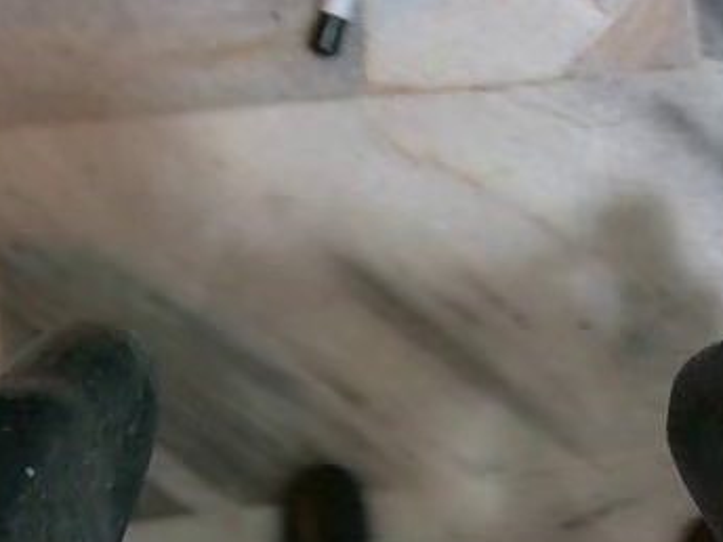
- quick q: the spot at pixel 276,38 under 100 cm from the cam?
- yes
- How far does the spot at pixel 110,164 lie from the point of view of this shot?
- About 66.7 cm.
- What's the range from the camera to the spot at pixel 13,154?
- The camera is 66.2 cm from the spot at pixel 13,154.
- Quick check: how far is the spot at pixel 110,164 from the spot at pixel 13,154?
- It's about 7.5 cm.
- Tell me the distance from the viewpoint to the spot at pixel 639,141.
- 71.2 cm or so.
